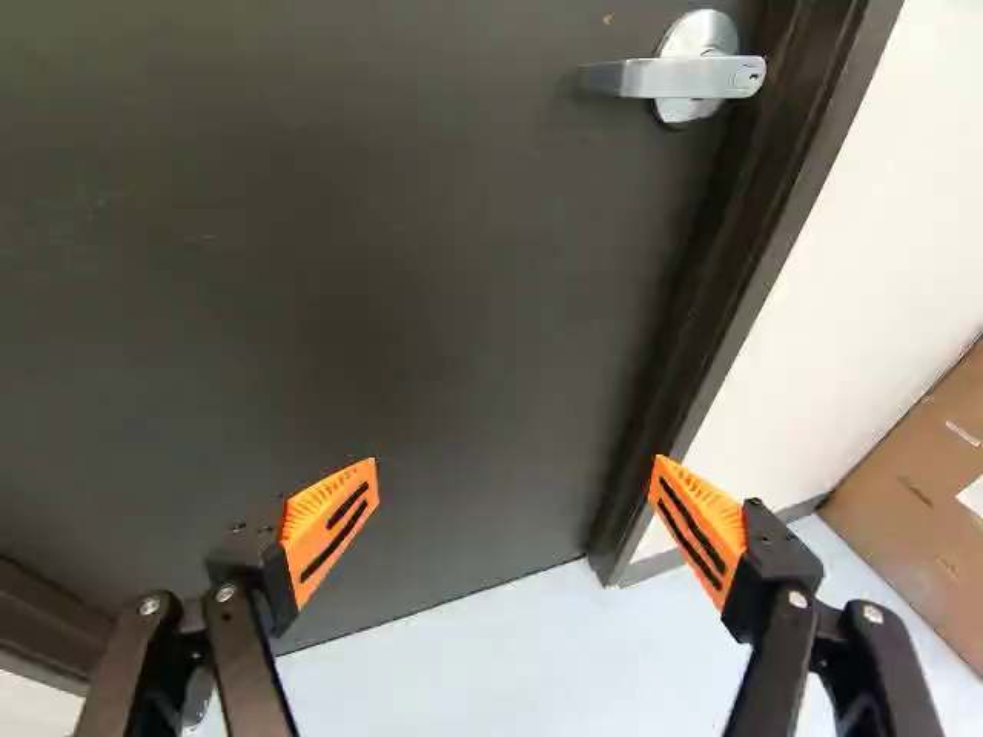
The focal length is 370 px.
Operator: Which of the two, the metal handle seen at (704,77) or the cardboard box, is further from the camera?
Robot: cardboard box
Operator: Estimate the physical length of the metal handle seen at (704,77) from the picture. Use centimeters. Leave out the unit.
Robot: 13.8
